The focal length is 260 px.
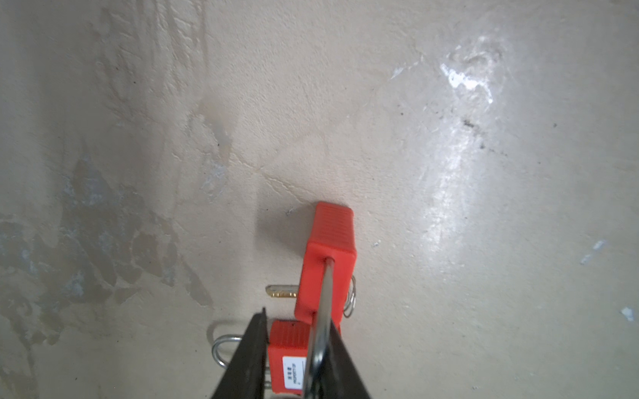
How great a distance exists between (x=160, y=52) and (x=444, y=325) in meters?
0.22

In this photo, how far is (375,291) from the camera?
0.555 feet

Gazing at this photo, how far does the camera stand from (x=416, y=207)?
149mm

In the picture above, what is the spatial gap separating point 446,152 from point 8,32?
0.771ft

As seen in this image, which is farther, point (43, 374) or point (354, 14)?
point (43, 374)

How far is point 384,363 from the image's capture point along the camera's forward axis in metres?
0.19

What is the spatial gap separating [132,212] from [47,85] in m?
0.08

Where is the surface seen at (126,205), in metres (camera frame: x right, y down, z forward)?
(-0.119, 0.003, 0.146)

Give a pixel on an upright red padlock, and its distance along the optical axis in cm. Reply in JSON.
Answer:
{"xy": [331, 254], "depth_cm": 11.2}

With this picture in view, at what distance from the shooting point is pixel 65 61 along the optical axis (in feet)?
0.38

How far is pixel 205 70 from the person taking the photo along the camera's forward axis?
121 millimetres

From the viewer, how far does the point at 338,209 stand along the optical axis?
0.14 meters

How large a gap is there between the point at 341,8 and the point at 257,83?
51mm

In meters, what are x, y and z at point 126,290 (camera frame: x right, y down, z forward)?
(-0.135, 0.059, 0.169)

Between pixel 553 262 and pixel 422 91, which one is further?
pixel 553 262

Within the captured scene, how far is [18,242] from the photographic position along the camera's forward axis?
15.5cm

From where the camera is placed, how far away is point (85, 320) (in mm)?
179

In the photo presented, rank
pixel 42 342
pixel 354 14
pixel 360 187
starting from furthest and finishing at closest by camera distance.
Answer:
1. pixel 42 342
2. pixel 360 187
3. pixel 354 14
